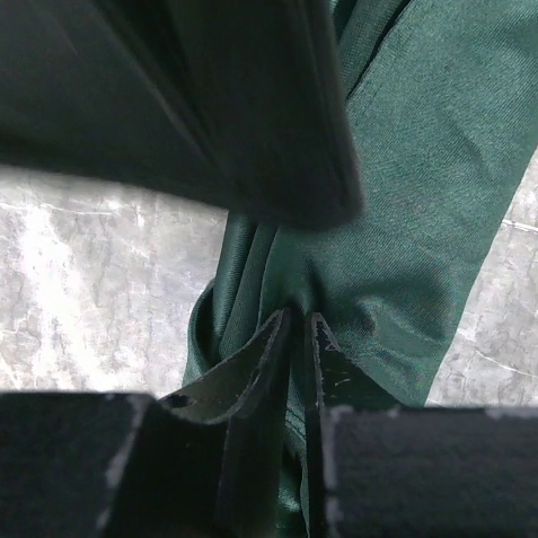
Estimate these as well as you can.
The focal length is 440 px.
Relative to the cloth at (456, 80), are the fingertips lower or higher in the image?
Lower.
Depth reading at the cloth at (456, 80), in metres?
0.130
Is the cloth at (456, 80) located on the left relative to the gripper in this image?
No.
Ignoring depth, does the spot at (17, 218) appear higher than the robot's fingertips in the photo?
Yes.
